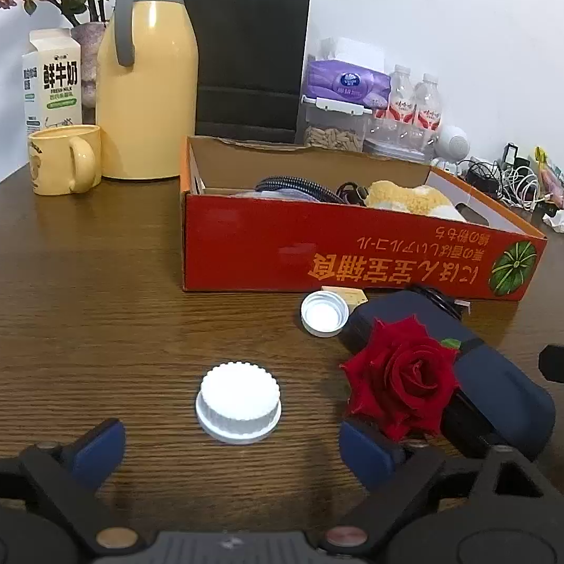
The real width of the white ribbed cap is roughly 40 mm.
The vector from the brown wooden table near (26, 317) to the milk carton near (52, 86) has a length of 424 mm.
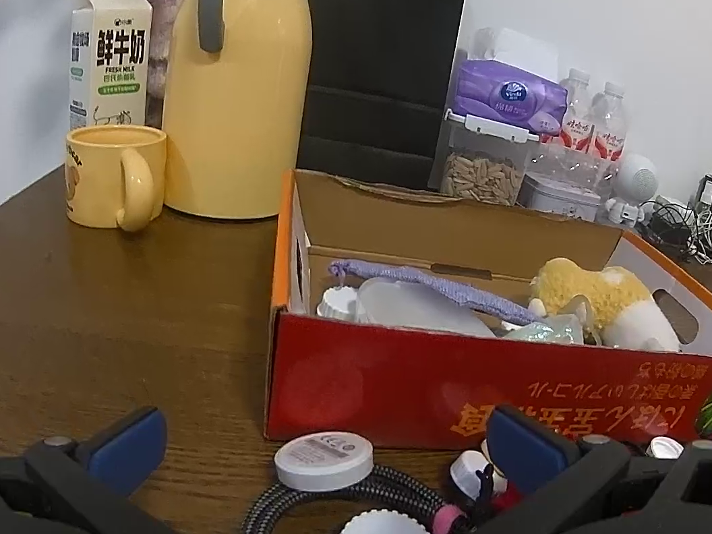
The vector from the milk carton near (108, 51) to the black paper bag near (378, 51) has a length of 302 mm.
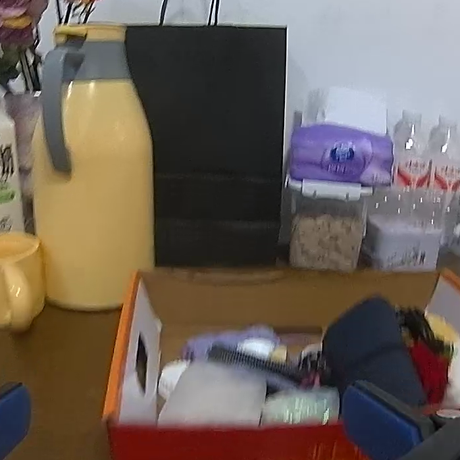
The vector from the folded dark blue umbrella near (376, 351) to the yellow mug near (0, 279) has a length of 360 mm.
